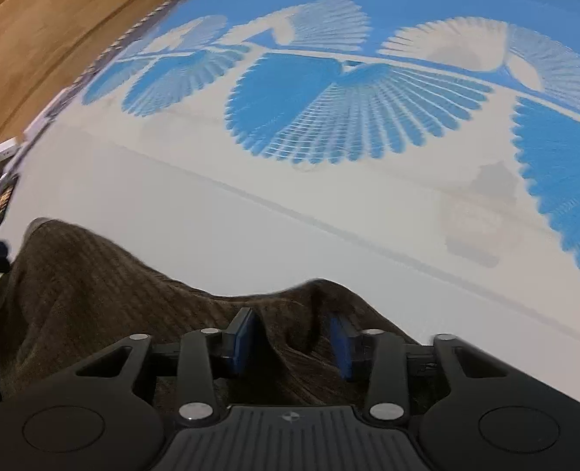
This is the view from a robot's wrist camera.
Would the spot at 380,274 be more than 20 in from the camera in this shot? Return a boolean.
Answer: false
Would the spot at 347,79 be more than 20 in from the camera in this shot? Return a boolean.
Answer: false
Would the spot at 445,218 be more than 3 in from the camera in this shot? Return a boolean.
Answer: true
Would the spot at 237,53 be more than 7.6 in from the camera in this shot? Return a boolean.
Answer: true
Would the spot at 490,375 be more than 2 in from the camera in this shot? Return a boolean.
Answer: true
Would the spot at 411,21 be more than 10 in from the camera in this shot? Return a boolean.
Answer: true
